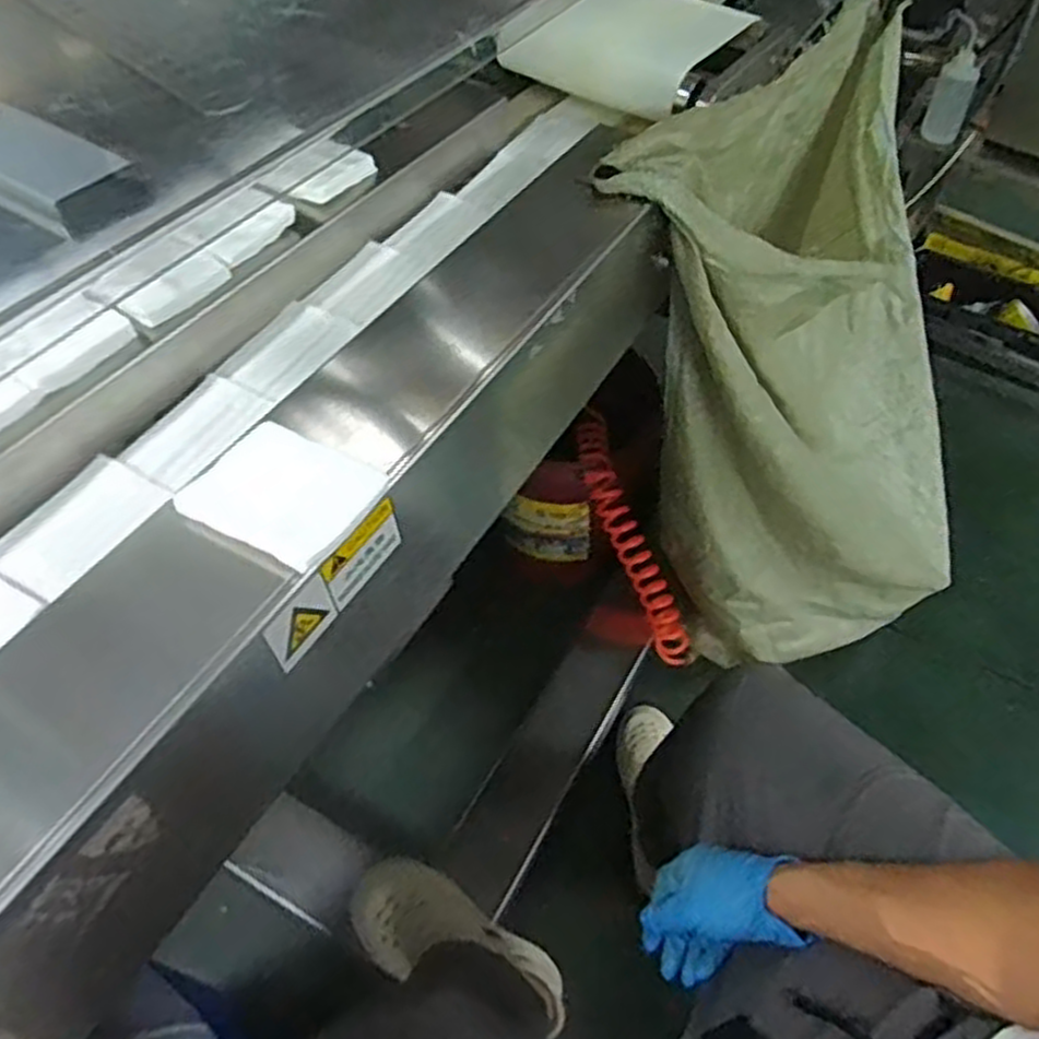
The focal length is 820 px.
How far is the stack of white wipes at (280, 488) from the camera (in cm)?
45.6
